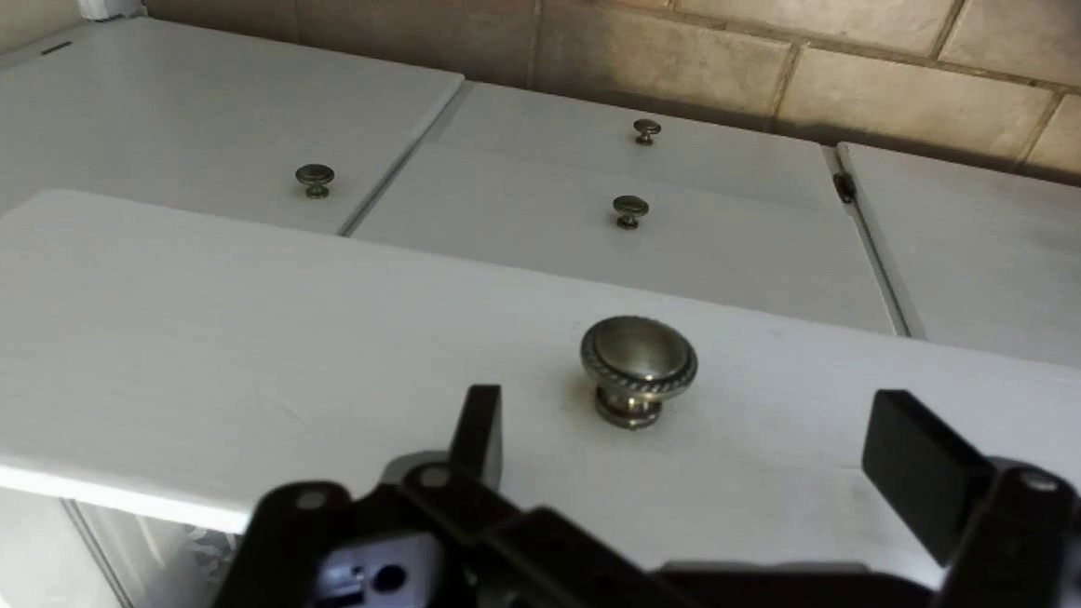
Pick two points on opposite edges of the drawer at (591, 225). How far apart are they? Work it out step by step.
True span ≈ 40.3 cm
Edges: (387, 190), (873, 274)
Span in the image = √((873 − 387)² + (274 − 190)²) = 493 px
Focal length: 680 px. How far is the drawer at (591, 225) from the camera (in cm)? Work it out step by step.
Depth = focal length × true span ÷ span in the image = 680 × 40.3 ÷ 493 = 55.6 cm
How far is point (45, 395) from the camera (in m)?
0.17
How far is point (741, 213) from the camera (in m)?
0.61
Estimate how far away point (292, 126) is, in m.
0.65
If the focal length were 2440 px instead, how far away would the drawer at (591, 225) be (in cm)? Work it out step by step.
Depth = focal length × true span ÷ span in the image = 2440 × 40.3 ÷ 493 = 199.5 cm
